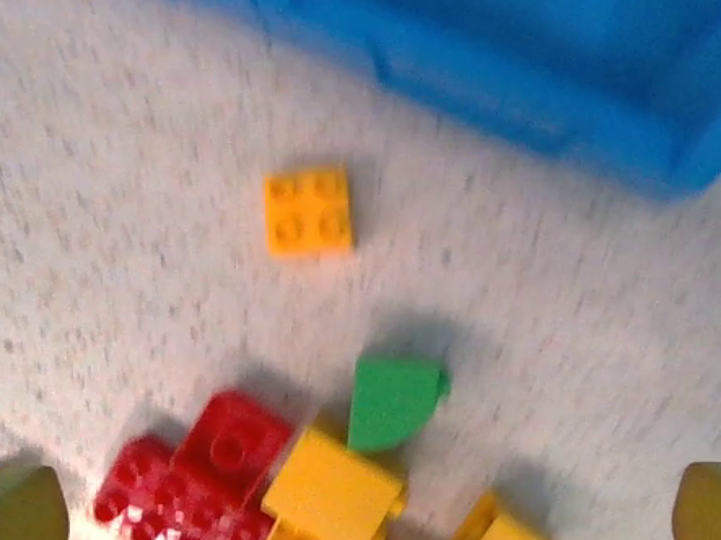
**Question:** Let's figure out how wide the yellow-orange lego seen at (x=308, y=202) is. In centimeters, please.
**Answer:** 3.1 cm

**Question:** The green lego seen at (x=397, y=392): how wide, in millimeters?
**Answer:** About 27 mm across.

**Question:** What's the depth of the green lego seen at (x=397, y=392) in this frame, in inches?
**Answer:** The green lego seen at (x=397, y=392) sits about 8.5 in away.

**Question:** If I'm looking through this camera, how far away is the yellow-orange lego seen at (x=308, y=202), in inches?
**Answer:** I'd estimate 9.3 in.

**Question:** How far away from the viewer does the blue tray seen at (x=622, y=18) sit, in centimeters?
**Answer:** 24.8 cm from the camera.

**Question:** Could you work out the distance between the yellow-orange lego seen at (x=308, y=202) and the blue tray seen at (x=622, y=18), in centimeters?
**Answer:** That's roughly 14.3 cm.

